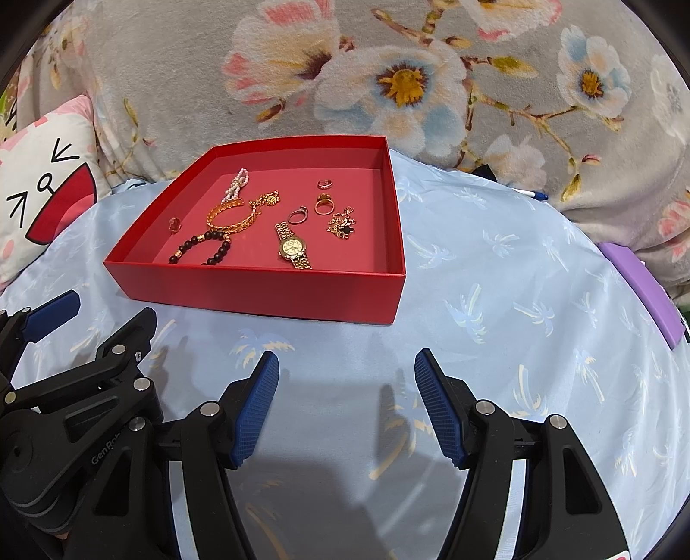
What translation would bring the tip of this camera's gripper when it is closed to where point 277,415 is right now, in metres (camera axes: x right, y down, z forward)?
(-0.040, 0.034, 0.005)

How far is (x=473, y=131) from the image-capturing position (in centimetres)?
31.9

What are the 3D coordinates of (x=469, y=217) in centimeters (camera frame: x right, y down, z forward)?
(13.8, -8.1, 27.0)

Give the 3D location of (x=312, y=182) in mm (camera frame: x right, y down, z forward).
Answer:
(-41, -131, 306)

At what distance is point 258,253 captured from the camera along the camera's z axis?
0.745 ft

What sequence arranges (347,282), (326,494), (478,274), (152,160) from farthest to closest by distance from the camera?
(152,160) → (478,274) → (347,282) → (326,494)

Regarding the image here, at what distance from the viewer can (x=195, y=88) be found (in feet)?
0.916

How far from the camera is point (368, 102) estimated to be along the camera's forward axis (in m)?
0.309

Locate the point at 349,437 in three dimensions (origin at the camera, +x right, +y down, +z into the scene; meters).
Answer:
(0.001, 0.079, 0.127)

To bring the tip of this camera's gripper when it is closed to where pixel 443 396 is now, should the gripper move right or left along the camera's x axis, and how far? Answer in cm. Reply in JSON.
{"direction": "right", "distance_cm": 3.2}

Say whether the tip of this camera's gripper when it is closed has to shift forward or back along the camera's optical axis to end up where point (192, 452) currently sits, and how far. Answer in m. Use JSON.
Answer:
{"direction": "back", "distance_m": 0.077}

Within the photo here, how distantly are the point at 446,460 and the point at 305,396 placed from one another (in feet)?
0.288

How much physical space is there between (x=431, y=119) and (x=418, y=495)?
16.62 inches

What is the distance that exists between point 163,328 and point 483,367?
236 millimetres

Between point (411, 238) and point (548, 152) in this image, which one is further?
point (548, 152)

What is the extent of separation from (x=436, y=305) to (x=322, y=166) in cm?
24.3

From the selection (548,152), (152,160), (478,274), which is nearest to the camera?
(478,274)

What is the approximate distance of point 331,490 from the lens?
4.11 inches

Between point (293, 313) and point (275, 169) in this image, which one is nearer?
point (293, 313)

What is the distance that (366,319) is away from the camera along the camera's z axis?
0.177m

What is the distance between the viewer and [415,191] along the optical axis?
11.67 inches

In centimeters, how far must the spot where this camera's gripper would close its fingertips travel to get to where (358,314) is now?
4.9

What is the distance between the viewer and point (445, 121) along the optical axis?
316 mm

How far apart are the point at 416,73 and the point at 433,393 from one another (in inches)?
14.64

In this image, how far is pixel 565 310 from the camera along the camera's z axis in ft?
0.650

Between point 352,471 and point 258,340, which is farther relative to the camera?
point 258,340

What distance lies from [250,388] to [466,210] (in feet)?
0.938
